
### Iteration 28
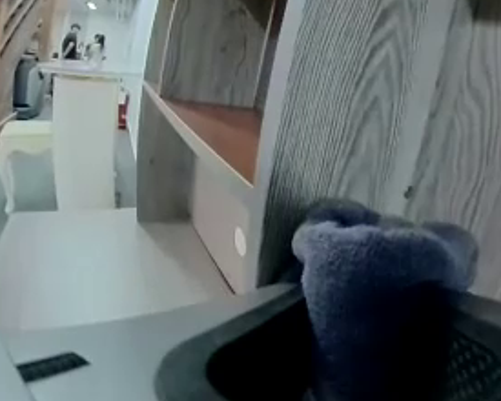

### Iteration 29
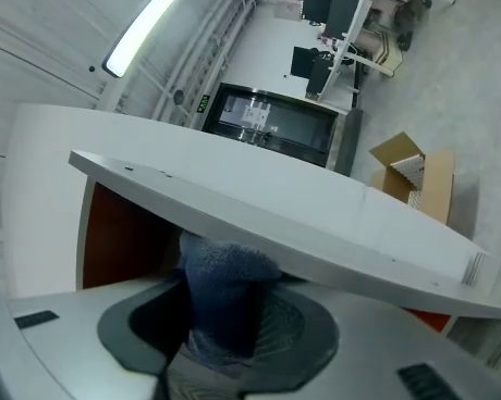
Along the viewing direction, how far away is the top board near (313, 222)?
21.0 cm
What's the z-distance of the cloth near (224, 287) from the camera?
7.2 cm
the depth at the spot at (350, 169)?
248.7 cm
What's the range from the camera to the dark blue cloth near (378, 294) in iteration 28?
7.0 cm
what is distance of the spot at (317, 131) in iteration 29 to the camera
288.4 cm
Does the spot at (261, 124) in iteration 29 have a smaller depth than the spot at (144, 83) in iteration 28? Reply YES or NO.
NO
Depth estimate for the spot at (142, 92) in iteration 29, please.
148.7 cm
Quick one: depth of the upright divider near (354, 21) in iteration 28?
8.7 cm
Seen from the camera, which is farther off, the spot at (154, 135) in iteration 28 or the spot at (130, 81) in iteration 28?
the spot at (130, 81) in iteration 28
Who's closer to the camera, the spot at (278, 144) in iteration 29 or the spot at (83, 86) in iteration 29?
the spot at (83, 86) in iteration 29
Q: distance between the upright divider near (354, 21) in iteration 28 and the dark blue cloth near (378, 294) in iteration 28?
9.8 cm
